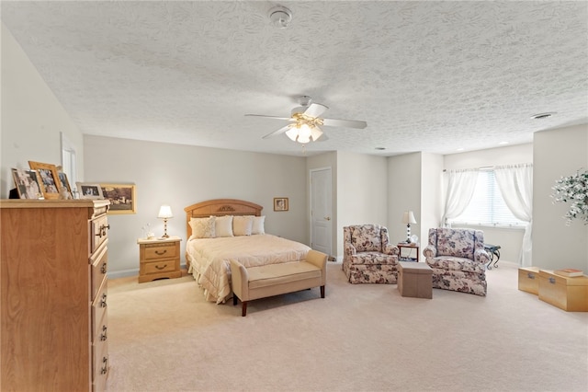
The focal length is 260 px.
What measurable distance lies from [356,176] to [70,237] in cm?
583

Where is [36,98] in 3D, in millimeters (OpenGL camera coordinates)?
(-2188, 823, -2240)

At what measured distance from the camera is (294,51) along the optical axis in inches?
78.2

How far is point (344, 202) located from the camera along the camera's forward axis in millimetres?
6297

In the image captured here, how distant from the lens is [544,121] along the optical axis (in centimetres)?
379

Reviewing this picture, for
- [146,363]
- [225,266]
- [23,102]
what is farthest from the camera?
[225,266]

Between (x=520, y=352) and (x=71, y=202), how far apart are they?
3843mm

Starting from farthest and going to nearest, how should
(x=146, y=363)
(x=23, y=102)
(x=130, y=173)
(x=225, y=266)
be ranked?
(x=130, y=173), (x=225, y=266), (x=146, y=363), (x=23, y=102)

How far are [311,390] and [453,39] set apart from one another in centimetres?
280

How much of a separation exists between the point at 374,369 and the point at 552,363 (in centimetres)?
164

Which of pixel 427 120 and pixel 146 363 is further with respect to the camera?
pixel 427 120

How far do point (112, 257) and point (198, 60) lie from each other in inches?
172

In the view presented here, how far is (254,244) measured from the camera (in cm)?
474

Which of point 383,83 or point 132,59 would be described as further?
point 383,83

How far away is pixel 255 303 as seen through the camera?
378 centimetres

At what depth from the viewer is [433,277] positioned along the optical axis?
439 cm

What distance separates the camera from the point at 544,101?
302 centimetres

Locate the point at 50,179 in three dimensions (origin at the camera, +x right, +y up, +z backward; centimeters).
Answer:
(-181, 12, -196)

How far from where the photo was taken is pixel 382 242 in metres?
5.05

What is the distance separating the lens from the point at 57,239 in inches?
54.5

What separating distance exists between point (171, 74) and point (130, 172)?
11.1 feet

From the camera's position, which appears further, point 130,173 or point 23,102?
point 130,173

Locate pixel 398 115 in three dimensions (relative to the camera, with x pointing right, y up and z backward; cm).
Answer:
(141, 108, -356)
